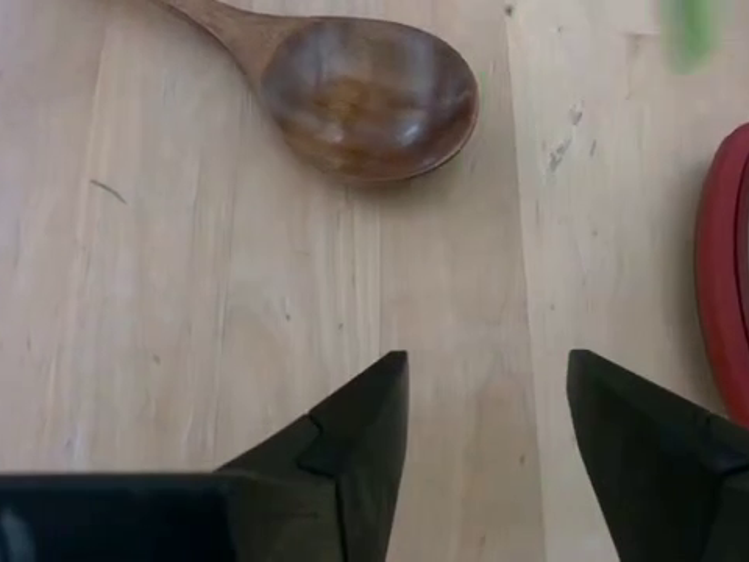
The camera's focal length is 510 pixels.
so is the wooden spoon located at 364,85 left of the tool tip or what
yes
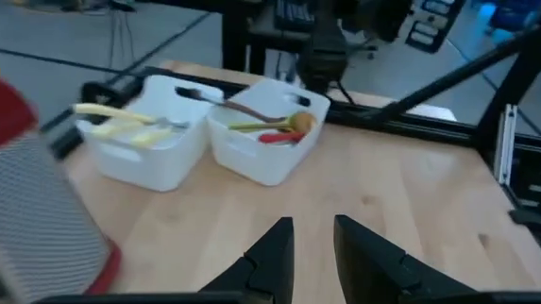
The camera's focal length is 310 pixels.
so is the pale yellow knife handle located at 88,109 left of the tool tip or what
yes
